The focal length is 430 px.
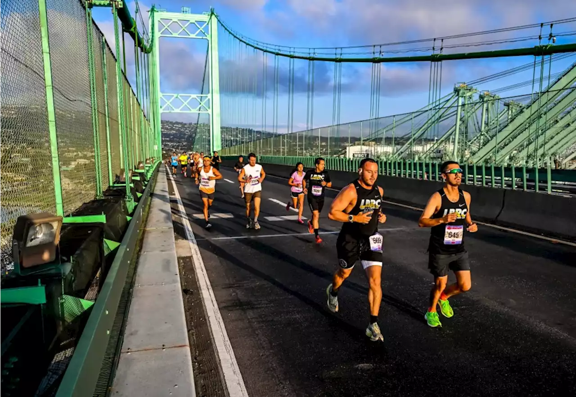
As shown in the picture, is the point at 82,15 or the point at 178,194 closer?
the point at 82,15

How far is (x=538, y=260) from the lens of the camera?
22.2 ft

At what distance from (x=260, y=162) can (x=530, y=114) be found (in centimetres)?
3033

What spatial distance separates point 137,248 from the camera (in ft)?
23.0

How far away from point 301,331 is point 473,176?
31.8ft

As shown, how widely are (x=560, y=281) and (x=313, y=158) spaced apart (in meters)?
21.9

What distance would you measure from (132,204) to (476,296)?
6.02 m

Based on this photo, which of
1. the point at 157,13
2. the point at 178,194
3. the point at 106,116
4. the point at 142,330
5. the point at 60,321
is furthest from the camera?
the point at 157,13

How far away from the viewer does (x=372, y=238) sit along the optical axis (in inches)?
163

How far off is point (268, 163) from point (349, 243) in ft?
107

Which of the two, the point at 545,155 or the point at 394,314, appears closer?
the point at 394,314

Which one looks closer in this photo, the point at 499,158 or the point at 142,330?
the point at 142,330

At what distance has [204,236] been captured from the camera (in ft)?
28.9

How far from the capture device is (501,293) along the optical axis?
5191mm

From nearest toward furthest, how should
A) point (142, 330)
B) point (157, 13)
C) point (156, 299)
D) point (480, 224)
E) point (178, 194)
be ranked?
point (142, 330) < point (156, 299) < point (480, 224) < point (178, 194) < point (157, 13)

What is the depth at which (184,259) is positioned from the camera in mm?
6840

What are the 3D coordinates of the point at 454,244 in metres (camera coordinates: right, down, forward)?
(1.66, 0.46, 4.32)

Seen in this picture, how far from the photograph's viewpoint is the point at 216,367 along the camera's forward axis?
11.1 ft

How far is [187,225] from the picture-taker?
32.9ft

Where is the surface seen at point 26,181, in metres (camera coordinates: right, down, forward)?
(-2.19, -0.14, 3.63)

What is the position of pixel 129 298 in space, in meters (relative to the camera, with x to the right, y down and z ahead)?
(-1.66, 1.05, 4.54)

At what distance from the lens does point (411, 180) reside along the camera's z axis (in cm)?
1438

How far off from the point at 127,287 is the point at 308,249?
11.4ft
